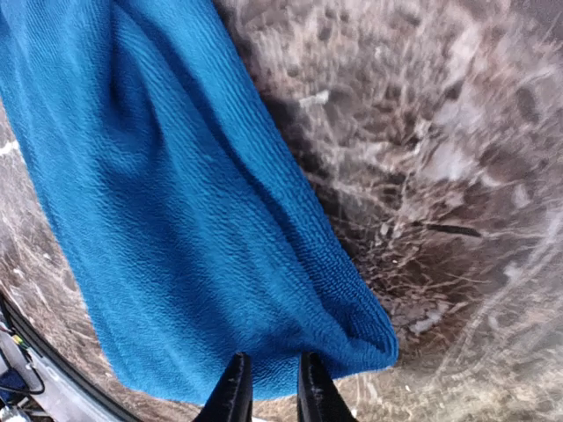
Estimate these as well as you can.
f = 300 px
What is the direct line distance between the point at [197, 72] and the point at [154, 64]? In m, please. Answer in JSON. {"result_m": 0.016}
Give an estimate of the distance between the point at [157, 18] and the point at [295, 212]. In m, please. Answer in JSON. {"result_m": 0.077}
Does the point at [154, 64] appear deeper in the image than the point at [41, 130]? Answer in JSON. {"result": false}
